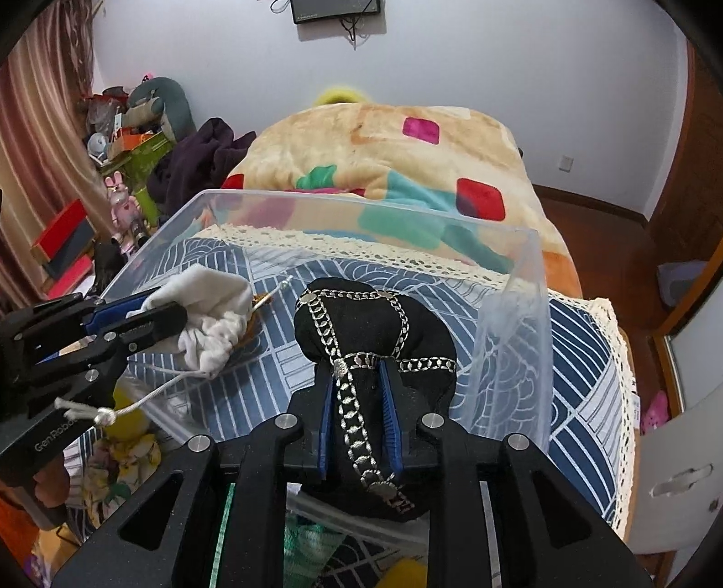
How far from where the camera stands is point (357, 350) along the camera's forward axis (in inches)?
4.37

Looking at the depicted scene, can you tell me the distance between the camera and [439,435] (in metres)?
0.07

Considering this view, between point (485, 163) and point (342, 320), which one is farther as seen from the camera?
point (485, 163)

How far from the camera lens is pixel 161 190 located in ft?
2.19

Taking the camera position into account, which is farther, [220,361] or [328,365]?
[220,361]

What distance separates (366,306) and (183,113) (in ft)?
5.68

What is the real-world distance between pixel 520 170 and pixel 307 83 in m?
1.14

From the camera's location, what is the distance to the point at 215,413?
0.504 ft

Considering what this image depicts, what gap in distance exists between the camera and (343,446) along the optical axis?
0.270 ft

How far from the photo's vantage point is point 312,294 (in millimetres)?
130

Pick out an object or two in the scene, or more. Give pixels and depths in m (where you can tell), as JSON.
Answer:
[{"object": "silver chain", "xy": [362, 361]}, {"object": "colourful blanket", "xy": [383, 147], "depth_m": 0.503}, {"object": "bin", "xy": [360, 211]}]

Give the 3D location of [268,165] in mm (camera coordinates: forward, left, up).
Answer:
(547, 201, 281)

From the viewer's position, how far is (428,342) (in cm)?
13.7

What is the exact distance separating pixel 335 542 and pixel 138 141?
67.83 inches

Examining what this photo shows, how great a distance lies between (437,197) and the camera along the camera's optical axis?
1.372ft

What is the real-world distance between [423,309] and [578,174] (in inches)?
70.34

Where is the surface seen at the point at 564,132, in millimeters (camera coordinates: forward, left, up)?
(1031, -1096, 870)

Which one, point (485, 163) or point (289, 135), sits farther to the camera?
point (289, 135)
